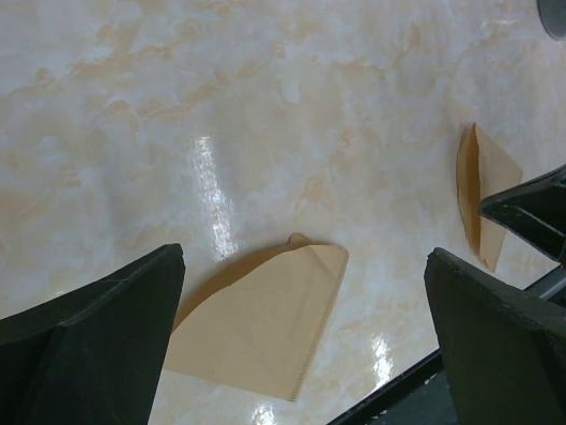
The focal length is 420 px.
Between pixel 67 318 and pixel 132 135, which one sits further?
pixel 132 135

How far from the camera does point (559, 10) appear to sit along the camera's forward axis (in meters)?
0.426

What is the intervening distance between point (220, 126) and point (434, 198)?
20.8cm

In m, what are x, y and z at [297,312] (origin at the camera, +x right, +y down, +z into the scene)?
(0.010, 0.068, 0.286)

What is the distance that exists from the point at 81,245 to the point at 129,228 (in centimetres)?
2.5

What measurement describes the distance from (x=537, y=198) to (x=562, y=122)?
0.768 feet

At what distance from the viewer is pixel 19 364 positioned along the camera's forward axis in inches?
2.68

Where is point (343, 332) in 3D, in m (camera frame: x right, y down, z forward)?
(0.047, 0.092, 0.320)

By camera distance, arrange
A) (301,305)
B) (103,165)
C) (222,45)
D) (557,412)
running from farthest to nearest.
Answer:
(301,305), (222,45), (103,165), (557,412)

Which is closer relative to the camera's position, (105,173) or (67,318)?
(67,318)

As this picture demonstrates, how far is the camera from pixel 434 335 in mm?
378

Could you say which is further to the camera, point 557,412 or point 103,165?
point 103,165

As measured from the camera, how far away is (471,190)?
38.7cm

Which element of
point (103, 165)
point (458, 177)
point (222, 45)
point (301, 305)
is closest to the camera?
point (103, 165)

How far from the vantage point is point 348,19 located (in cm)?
29.9

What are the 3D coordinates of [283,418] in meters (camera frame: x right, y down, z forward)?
(0.000, 0.145, 0.295)

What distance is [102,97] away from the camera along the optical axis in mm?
219

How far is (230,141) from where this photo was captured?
0.258 meters

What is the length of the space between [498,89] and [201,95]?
310 millimetres

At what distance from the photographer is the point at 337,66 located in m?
0.297

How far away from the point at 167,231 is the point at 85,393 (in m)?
0.159

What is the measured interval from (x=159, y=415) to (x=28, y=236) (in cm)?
12.7

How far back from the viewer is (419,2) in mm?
337
